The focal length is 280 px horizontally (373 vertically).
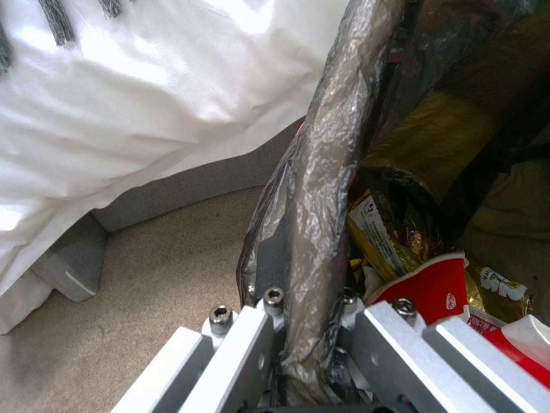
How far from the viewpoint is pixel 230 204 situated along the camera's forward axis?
27.06 inches

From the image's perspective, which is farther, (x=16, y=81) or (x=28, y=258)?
(x=28, y=258)

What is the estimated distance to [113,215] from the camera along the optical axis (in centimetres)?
70.4

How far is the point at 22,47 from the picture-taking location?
309 millimetres

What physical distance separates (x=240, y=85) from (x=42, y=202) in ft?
1.105

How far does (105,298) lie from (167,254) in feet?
0.506

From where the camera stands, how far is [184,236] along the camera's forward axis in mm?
667

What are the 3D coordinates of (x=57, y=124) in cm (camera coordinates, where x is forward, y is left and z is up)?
(35.9, 28.2, 8.2)

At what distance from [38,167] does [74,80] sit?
0.136m

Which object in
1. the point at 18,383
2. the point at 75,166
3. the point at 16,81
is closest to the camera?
the point at 16,81

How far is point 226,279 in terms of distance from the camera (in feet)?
1.917

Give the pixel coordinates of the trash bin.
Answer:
(321,189)

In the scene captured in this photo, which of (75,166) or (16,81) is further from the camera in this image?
(75,166)

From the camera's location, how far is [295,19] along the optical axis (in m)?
0.329

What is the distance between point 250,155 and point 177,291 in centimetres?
27.5

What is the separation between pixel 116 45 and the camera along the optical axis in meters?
0.320

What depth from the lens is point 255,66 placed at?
1.139 feet

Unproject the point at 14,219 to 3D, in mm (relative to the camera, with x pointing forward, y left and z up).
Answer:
(397, 373, -12)
